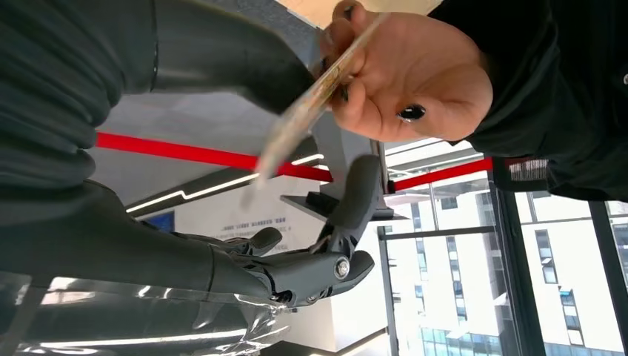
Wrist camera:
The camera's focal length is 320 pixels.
| the point at [298, 153] camera depth | 362 cm. |
